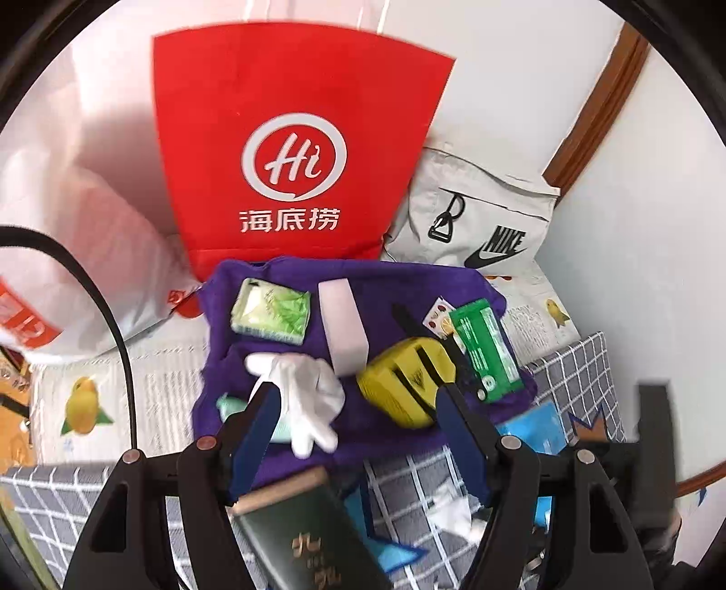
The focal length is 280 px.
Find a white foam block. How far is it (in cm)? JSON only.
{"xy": [346, 336], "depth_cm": 23.5}
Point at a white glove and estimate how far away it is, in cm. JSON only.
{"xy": [311, 392], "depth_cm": 23.3}
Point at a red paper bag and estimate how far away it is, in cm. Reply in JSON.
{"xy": [293, 130], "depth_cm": 17.2}
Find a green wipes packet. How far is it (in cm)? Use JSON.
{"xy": [268, 310], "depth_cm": 26.1}
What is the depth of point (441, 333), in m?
0.33
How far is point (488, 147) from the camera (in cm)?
31.5
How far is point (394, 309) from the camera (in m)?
0.34
